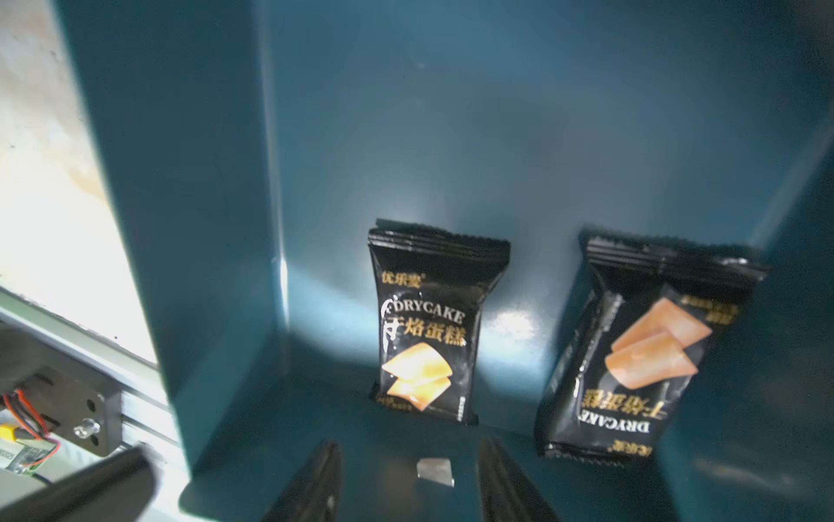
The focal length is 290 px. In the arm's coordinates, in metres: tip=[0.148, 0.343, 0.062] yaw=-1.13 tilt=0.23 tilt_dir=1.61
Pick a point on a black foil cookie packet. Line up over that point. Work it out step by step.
Black foil cookie packet: at (429, 325)
Spot straight below the gripper: (440, 368)
Offset right in the picture ≈ -0.005 m
Offset up in the picture ≈ 0.019 m
Picture right, in the arm's axes = (cos(yaw), sin(yaw)) = (cos(-1.13), sin(-1.13)) = (0.427, -0.904)
Picture up, in the arm's axes = (-sin(yaw), cos(yaw)) = (0.904, 0.427)
Move = offset right × picture right + offset up × picture up = -0.005 × (0.427, -0.904) + 0.019 × (0.904, 0.427) = (0.015, 0.013) m
Target = tip + move = (0.148, 0.343) + (0.015, 0.013) = (0.163, 0.356) m
Distance to move = √(0.015² + 0.013²) = 0.01985 m
Lined up before the move (within 0.02 m)? 0.01985 < 0.02, so yes
